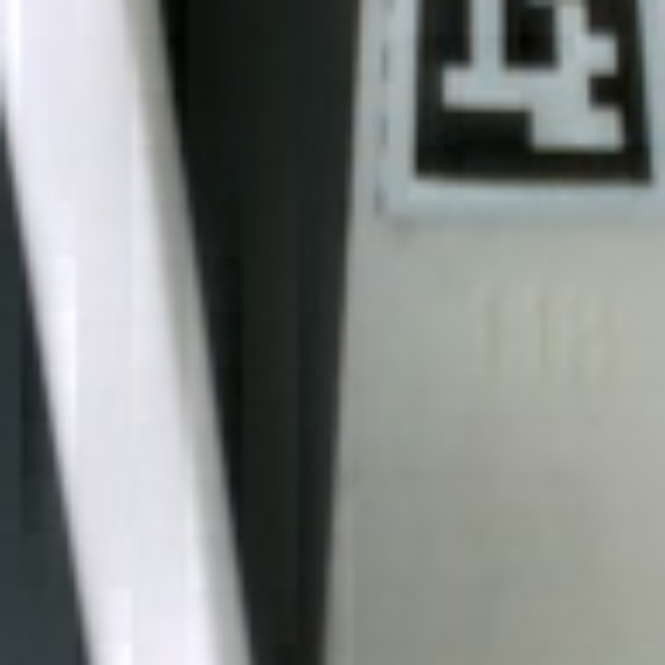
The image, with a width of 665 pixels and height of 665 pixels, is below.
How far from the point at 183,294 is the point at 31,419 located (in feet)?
0.156

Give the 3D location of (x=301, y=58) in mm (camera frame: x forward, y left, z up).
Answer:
(207, 6, 29)

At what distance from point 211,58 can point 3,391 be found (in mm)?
53

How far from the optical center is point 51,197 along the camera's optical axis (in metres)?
0.180

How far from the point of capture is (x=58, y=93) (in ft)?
0.582

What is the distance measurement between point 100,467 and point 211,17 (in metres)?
0.052

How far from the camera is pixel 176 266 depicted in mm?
184

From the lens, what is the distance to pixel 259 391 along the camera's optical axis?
217mm

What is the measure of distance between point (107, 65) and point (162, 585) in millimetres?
50

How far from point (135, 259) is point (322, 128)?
43 millimetres

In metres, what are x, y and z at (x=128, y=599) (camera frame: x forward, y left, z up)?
(0.191, 0.034, -0.025)

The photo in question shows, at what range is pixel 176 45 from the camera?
20.7 cm

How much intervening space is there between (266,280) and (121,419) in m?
0.038

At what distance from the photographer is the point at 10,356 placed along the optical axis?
216 mm

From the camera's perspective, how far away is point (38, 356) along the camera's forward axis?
0.709 ft

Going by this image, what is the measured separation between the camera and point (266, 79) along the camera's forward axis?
8.19 inches

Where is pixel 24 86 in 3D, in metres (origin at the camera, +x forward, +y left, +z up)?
(0.178, 0.047, 0.022)

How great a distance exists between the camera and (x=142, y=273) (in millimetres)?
182
